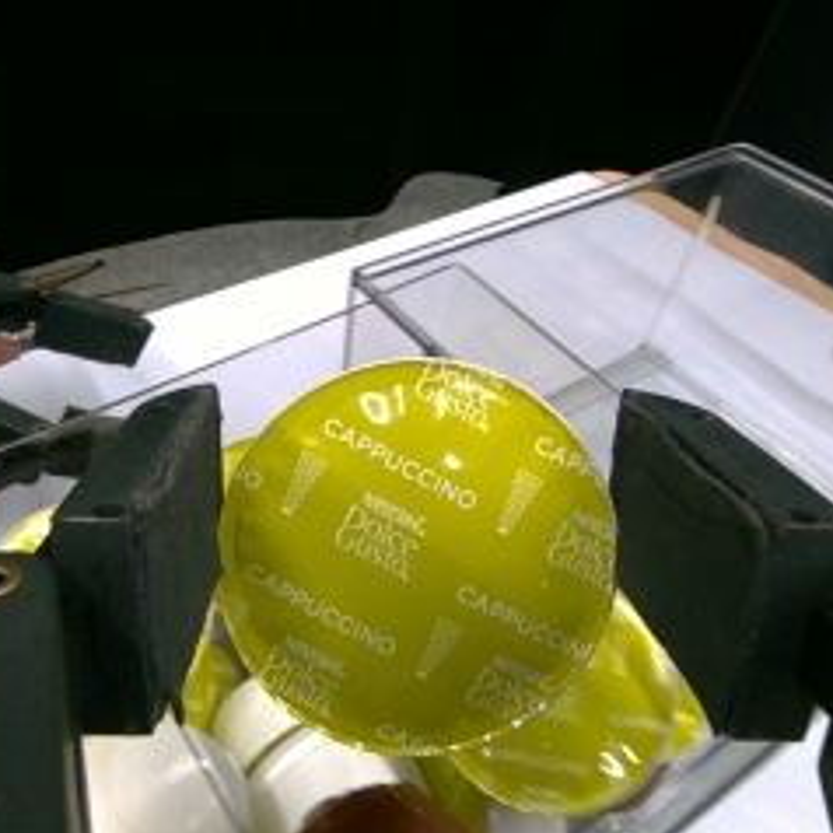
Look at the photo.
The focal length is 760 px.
<question>What's the minimum gripper opening that fits around the yellow-lidded coffee capsule seen at (414, 526), in inches? Tell me briefly.</question>
<answer>Probably around 1.8 inches.</answer>
